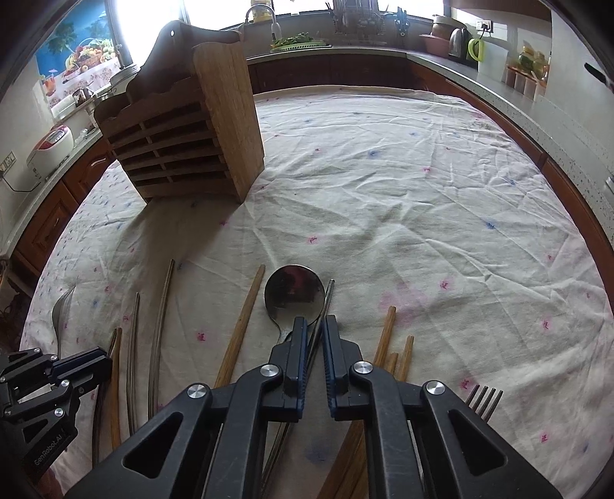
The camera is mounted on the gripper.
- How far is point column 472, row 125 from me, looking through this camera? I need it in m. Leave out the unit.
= 0.260
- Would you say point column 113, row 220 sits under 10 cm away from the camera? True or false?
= False.
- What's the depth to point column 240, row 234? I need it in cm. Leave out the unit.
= 17.2
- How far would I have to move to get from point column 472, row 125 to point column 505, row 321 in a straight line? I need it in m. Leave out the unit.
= 0.322
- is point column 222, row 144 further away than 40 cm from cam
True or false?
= False.
